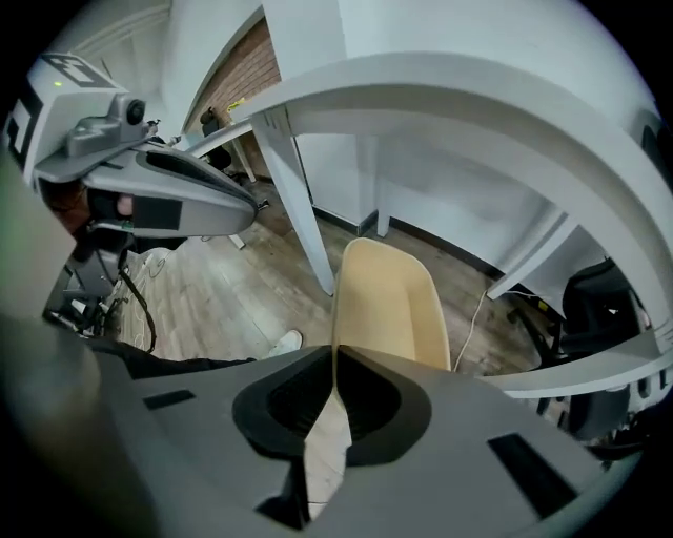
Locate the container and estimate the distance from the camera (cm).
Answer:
(389, 306), 17.6 cm

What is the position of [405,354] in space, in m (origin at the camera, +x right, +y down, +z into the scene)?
(0.077, 0.096, 0.153)

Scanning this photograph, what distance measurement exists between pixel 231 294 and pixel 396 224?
114.5 cm

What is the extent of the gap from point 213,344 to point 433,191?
141.5 cm

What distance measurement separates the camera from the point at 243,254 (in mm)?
1075

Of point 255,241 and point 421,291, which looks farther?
point 255,241

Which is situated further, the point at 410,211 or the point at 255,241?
the point at 255,241

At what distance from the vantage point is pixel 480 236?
0.629 m

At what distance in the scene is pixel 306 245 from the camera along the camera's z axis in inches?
20.11

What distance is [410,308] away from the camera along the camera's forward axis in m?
0.183

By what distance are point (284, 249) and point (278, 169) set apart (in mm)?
784

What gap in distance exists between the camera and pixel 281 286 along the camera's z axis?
88.3 cm

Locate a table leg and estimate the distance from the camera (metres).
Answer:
(300, 226), 0.435 metres

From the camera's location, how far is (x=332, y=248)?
99.5 cm

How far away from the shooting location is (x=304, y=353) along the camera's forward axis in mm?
94

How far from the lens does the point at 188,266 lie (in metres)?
1.115

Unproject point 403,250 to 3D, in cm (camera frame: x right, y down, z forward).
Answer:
(40.7, -10.1, 90.5)

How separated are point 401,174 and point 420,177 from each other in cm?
10.0

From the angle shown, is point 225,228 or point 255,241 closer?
point 225,228
